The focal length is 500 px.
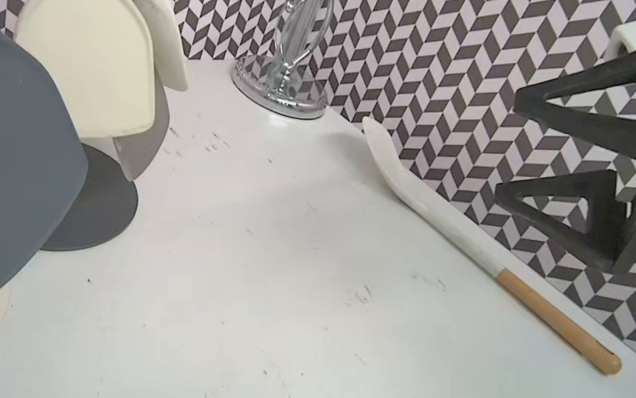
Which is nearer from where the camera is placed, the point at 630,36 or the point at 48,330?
the point at 48,330

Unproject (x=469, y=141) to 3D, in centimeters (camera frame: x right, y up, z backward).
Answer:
(19.7, 7.9, -74.9)

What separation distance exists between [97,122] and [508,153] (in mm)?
566

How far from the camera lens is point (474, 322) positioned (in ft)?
1.686

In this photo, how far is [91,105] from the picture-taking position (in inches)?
11.74

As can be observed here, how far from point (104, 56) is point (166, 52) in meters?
0.074

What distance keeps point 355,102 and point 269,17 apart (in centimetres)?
19.1

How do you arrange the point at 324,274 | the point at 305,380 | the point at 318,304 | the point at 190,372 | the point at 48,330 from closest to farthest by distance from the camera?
the point at 48,330 → the point at 190,372 → the point at 305,380 → the point at 318,304 → the point at 324,274

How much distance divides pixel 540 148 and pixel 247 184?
389 mm

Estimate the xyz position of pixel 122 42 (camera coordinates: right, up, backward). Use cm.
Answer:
(-12.7, 9.5, -30.0)

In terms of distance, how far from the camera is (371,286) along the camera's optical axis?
0.484 meters

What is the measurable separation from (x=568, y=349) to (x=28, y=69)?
53.0cm

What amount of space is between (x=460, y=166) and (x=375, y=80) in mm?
175

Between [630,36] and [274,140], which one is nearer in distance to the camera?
[630,36]

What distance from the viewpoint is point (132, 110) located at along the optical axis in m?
0.317

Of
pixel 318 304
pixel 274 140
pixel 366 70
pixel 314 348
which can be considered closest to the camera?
pixel 314 348

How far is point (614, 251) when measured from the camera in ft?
1.194

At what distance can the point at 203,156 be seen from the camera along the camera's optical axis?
52.1 centimetres

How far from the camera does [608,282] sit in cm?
69.6

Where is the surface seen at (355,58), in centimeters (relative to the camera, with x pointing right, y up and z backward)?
(5.3, 21.5, -82.6)

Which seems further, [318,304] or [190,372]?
[318,304]

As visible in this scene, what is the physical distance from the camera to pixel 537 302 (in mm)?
565

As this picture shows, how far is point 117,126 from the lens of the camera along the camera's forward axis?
1.027 ft
